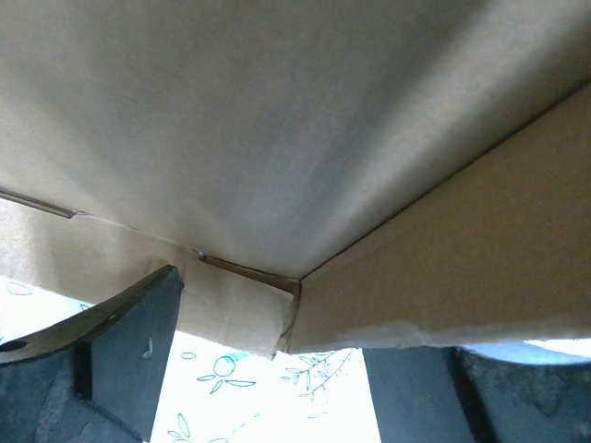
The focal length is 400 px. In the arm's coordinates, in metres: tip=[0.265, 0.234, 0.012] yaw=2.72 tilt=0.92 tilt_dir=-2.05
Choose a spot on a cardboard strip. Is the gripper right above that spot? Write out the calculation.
Cardboard strip: pixel (514, 257)
Going straight down, the gripper lands at: (264, 275)
Error right in the image ~ 0.027 m
Error up in the image ~ 0.010 m
Image right, in the arm's axes = (cos(yaw), sin(yaw)) = (cos(2.72), sin(2.72)) = (-0.912, 0.409)
Image up, in the arm's axes = (-sin(yaw), cos(yaw)) = (-0.409, -0.912)
Move = error right * image right + error up * image up = 0.027 * (-0.912, 0.409) + 0.010 * (-0.409, -0.912) = (-0.029, 0.002) m
Target = tip + move = (0.265, 0.234) + (-0.029, 0.002) = (0.236, 0.236) m
Length of the move = sqrt((-0.029)**2 + 0.002**2) = 0.029 m
Lined up (within 0.02 m)? 0.029 >= 0.02, so no
